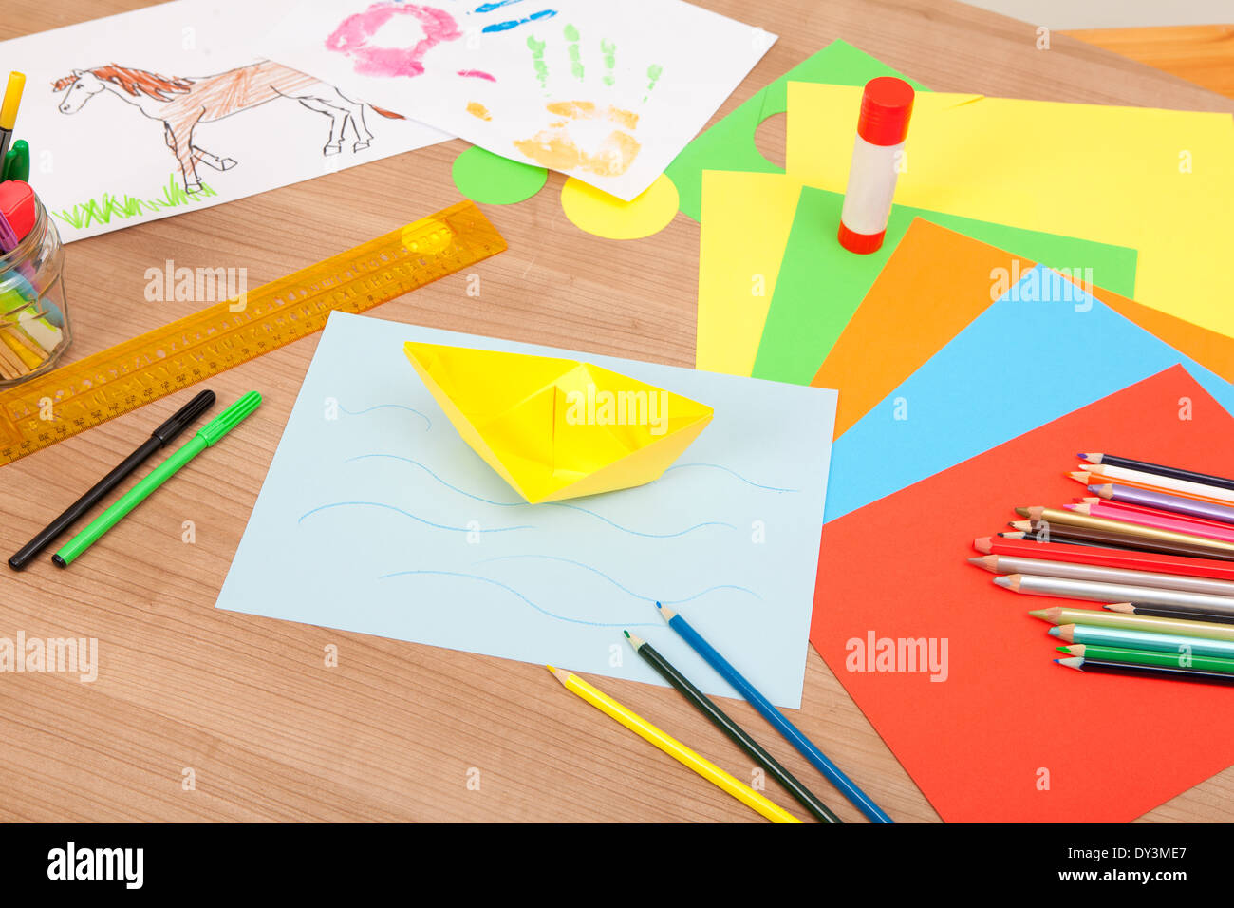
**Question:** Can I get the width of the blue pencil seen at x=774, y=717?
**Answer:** 0.007 meters

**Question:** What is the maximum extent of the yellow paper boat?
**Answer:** 0.158 meters

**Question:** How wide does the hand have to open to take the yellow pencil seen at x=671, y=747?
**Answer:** 0.008 meters

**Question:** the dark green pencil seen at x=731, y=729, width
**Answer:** 0.007 meters

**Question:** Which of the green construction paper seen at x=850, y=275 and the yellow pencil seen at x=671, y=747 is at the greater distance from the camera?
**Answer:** the green construction paper

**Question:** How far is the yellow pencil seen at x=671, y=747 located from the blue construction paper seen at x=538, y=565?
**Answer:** 0.122 meters

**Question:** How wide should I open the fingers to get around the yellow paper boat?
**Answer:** 0.078 meters

